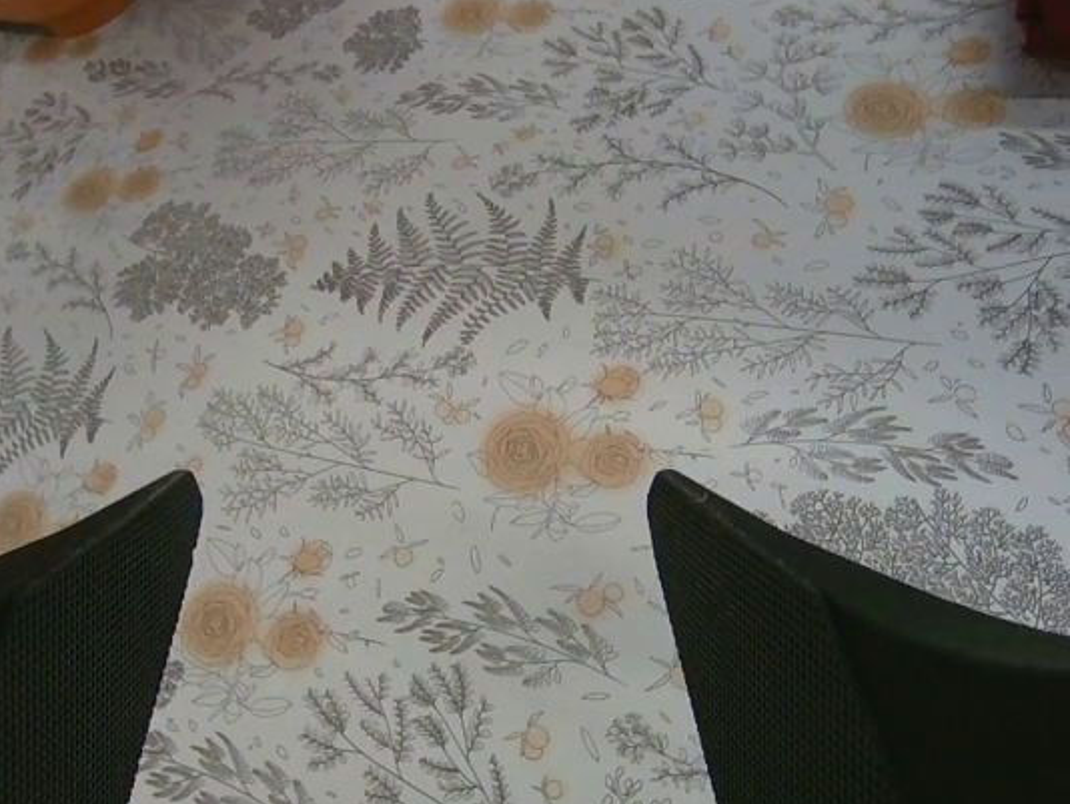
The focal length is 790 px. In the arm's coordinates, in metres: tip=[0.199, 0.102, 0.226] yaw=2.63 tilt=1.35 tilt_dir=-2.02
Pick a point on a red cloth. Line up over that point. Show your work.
Red cloth: at (1040, 7)
Where the gripper would land: (561, 653)
Gap right in the image ≈ 0.240 m
Gap up in the image ≈ 0.259 m
Image right, in the arm's axes = (cos(yaw), sin(yaw)) = (cos(2.63), sin(2.63)) = (-0.872, 0.490)
Image up, in the arm's axes = (-sin(yaw), cos(yaw)) = (-0.490, -0.872)
Move = gap right × image right + gap up × image up = 0.240 × (-0.872, 0.490) + 0.259 × (-0.490, -0.872) = (-0.336, -0.108) m
Goal = tip + move = (0.199, 0.102) + (-0.336, -0.108) = (-0.137, -0.006) m
Distance to move = √((-0.336)² + (-0.108)²) = 0.353 m
Already lined up (within 0.02 m)? 0.353 ≥ 0.02, so no
